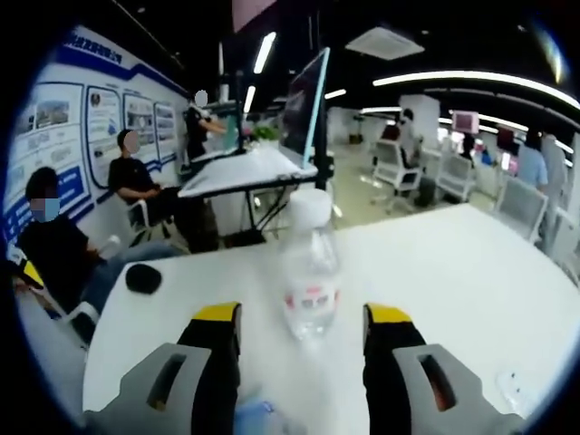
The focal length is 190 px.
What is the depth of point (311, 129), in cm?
30.7
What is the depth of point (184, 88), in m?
3.203
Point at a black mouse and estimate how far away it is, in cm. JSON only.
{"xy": [141, 276], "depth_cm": 26.2}
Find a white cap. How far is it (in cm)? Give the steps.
Position in the image: (311, 204)
Edges: (290, 210), (331, 206)
Apparent size = √((331 − 290)² + (210 − 206)²) = 41 px
Physical size ≈ 3.0 cm
Distance = focal length × physical size ÷ apparent size = 190 × 3.0 ÷ 41 = 13.9 cm
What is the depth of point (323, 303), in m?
0.165
